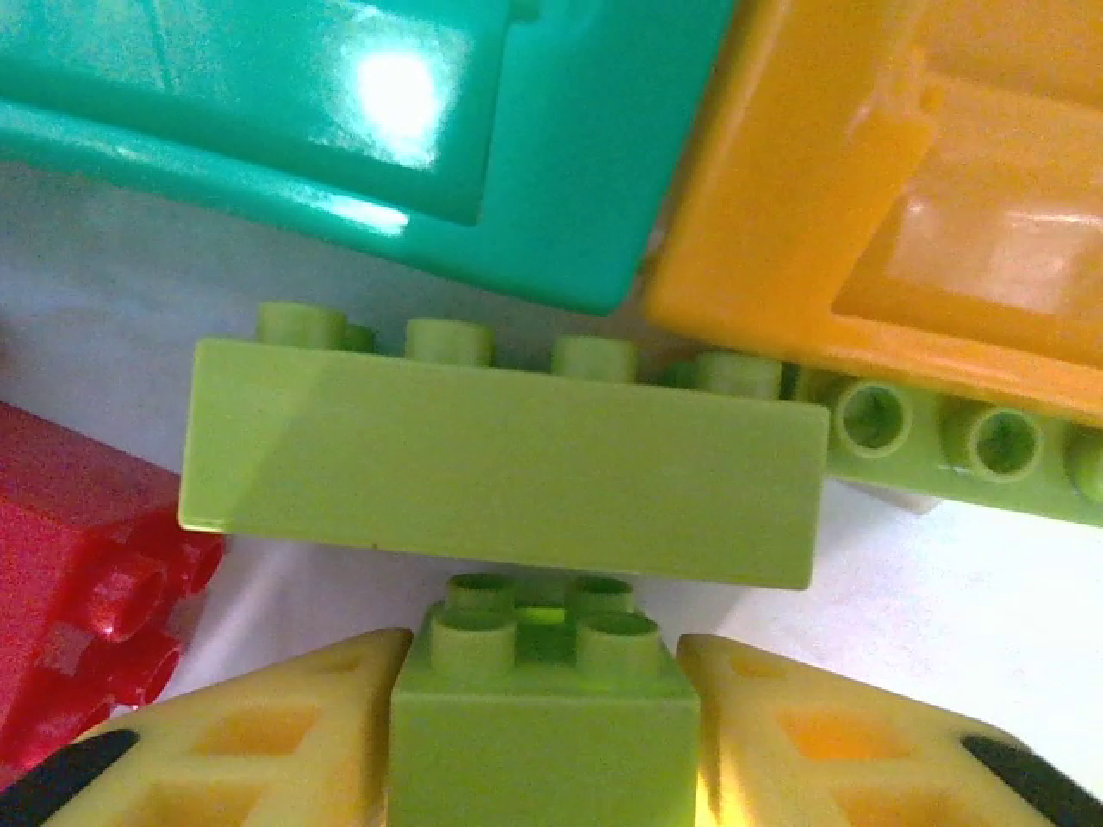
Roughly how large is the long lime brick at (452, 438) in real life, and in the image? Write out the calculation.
Actual size: about 6.3 cm
Edges: (191, 411), (820, 478)
Apparent size = sqrt((820 - 191)^2 + (478 - 411)^2) = 633 px
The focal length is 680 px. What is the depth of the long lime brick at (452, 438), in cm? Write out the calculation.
Distance = focal length * actual size / apparent size = 680 * 6.3 / 633 = 6.8 cm
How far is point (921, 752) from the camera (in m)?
0.06
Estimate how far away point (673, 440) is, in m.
0.07
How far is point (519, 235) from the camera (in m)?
0.06
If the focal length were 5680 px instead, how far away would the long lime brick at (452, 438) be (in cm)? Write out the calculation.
Distance = focal length * actual size / apparent size = 5680 * 6.3 / 633 = 56.5 cm
